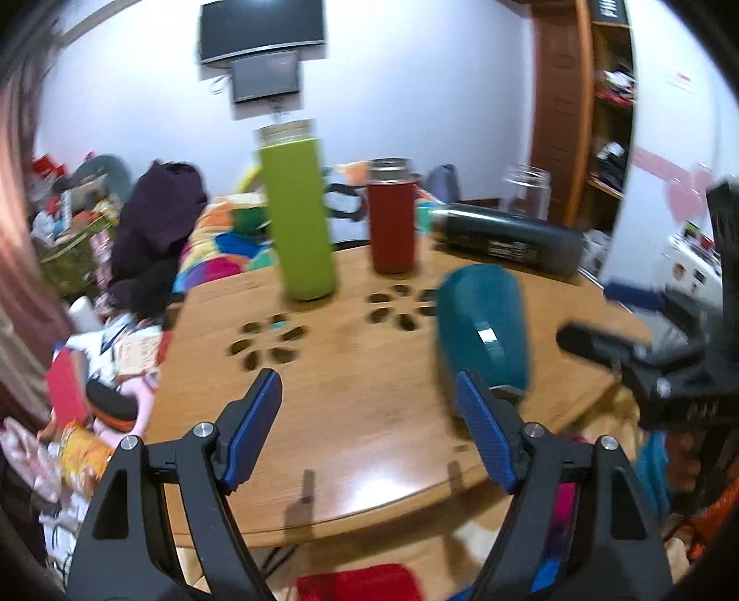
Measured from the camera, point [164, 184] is 69.0 centimetres away.
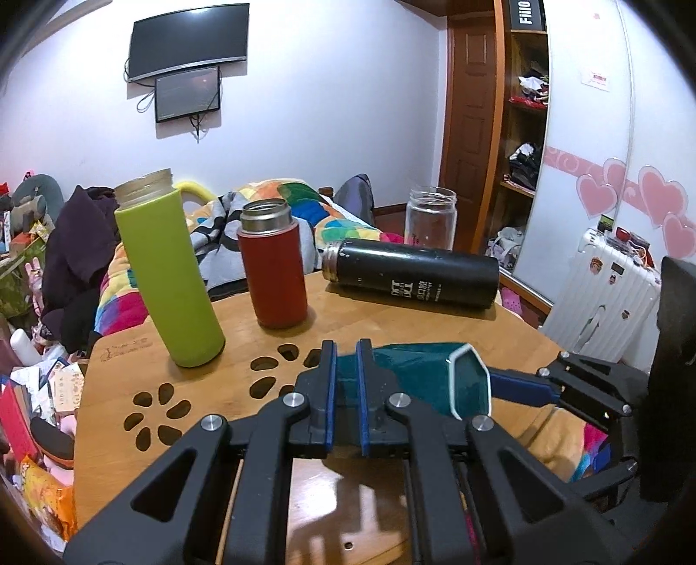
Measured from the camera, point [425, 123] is 204.7 centimetres away.
